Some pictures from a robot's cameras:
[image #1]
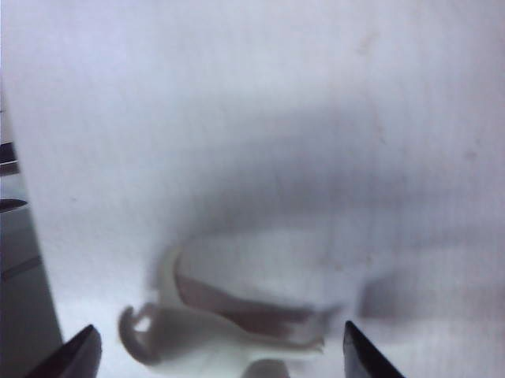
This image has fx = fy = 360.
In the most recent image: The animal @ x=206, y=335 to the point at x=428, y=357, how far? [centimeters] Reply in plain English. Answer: Around 6.6 cm, point to point.
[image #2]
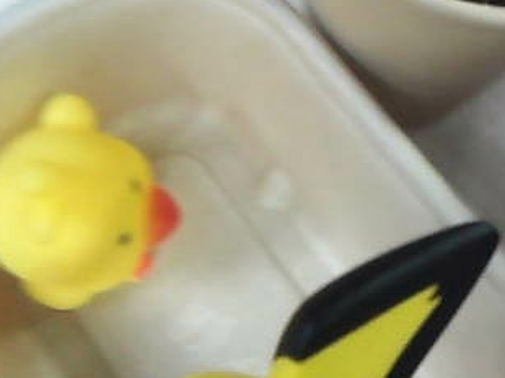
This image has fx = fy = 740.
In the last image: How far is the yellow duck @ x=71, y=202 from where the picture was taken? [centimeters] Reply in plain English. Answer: Looks like 14.5 cm.
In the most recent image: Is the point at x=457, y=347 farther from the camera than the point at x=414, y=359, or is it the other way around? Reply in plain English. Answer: the point at x=457, y=347
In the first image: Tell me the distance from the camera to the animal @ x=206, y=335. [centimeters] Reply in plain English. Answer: About 10.5 cm from the camera.
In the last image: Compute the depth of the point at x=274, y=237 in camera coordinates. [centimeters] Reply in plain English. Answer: The camera is 19.4 cm from the point at x=274, y=237.
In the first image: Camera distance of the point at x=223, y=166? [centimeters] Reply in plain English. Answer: The camera is 10.5 cm from the point at x=223, y=166.
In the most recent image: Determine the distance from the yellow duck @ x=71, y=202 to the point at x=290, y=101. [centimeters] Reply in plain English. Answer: The distance is about 5.0 cm.
